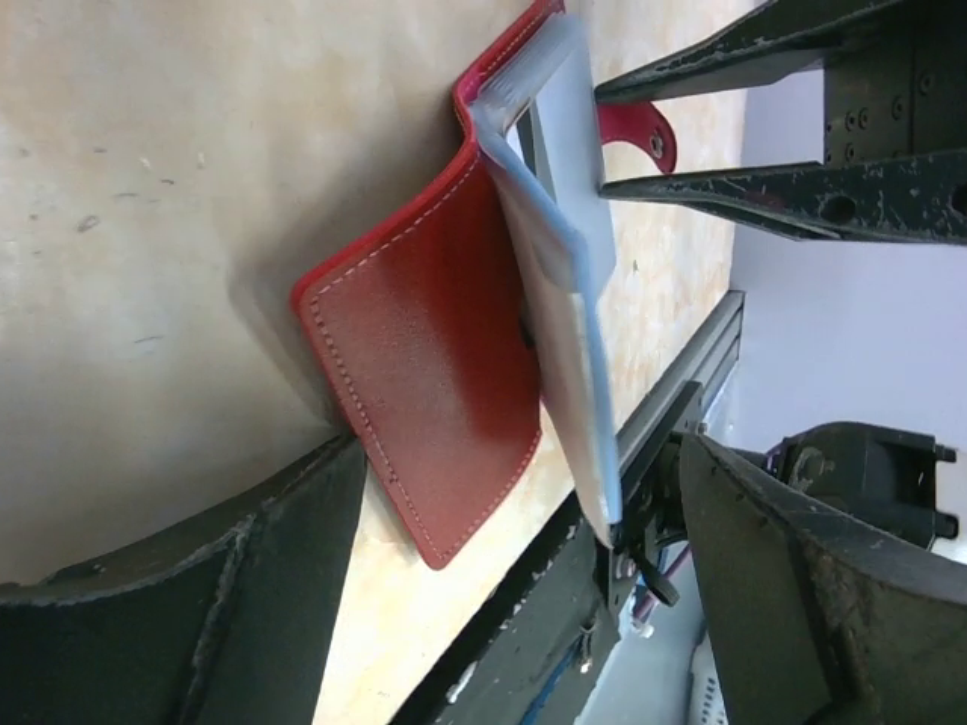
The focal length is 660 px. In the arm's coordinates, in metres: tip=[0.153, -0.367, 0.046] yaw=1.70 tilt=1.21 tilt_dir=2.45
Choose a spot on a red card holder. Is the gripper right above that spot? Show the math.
Red card holder: at (405, 308)
Spot straight below the gripper: (420, 431)
Error right in the picture ~ -0.011 m
Error up in the picture ~ 0.032 m
Picture right, in the arm's axes = (cos(yaw), sin(yaw)) = (cos(1.70), sin(1.70)) = (-0.129, 0.992)
Picture up, in the arm's axes = (-sin(yaw), cos(yaw)) = (-0.992, -0.129)
Move = error right * picture right + error up * picture up = -0.011 * (-0.129, 0.992) + 0.032 * (-0.992, -0.129) = (-0.030, -0.015) m
Target = tip + move = (0.153, -0.367) + (-0.030, -0.015) = (0.123, -0.382) m
Distance to move = sqrt((-0.030)**2 + (-0.015)**2) = 0.034 m
Lined up (within 0.02 m)? 0.034 >= 0.02, so no
